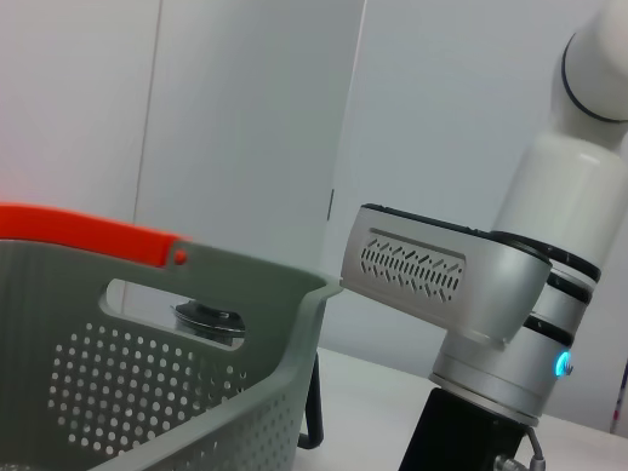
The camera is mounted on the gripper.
Question: If you stretched a string from pixel 485,366 straight to pixel 578,237, how long would it be? Tell me briefly.
Answer: Close to 3.2 inches.

Question: Which object, pixel 210,395 or pixel 314,304, has more distance to the camera? Tell me briefly.
Answer: Pixel 210,395, by depth.

Question: So which is further, pixel 485,366 or pixel 169,340? Answer in a sentence.
Answer: It would be pixel 169,340.

Question: Which is further off, pixel 178,111 or pixel 194,400? Tell me briefly.
Answer: Pixel 178,111, by depth.

Question: Along the viewing direction, how far away is pixel 578,237? Answer in a sentence.
Answer: The depth is 15.1 inches.

Question: Could you tell me how far apart pixel 210,395 and pixel 194,400 really are? Answer in a sentence.
Answer: That's roughly 0.4 inches.

